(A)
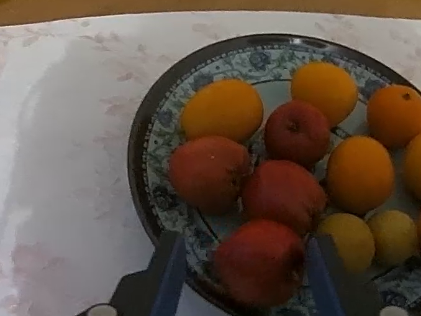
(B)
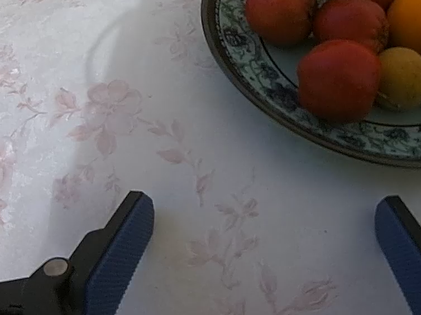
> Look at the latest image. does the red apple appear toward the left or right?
right
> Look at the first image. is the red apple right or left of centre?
right
